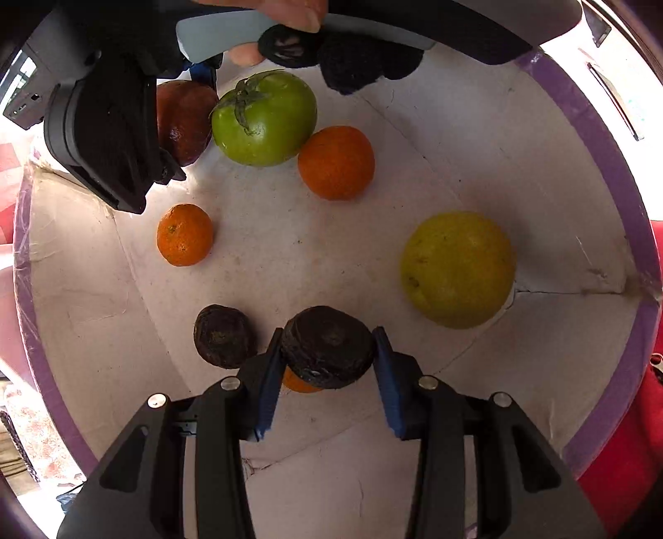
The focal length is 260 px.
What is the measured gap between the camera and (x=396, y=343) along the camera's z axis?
143 millimetres

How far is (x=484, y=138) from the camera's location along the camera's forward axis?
9.5cm

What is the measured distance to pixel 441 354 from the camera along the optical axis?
5.48 inches

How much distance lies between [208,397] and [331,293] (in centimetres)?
9.5

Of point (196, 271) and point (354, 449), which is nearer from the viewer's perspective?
point (354, 449)

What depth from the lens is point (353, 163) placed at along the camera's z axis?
120mm

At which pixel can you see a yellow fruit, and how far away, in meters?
[458, 270], 0.092 meters

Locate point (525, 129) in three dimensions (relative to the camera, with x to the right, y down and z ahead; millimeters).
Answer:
(80, -59, 69)

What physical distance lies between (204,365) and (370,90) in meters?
0.225

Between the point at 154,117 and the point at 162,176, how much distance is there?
3.7 centimetres

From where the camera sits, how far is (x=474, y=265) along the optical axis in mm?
89

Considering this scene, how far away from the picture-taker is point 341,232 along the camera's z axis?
5.95 inches

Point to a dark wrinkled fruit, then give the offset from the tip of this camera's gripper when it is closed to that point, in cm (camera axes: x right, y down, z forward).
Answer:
[327, 353], offset (-0.1, -0.4, -3.5)

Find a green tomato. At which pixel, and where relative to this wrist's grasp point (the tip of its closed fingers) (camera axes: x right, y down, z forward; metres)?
(265, 120), offset (-0.032, -0.110, -0.023)

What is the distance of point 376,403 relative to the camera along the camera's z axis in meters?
0.141

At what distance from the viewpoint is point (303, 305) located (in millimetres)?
150

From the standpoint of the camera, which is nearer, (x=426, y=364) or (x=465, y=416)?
(x=465, y=416)

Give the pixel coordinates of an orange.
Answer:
[298,383]

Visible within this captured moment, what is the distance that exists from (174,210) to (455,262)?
0.514ft

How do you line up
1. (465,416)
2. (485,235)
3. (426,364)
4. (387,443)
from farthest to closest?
(426,364) → (387,443) → (485,235) → (465,416)

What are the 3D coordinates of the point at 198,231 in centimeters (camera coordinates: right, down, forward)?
(-8.0, -2.6, 13.9)
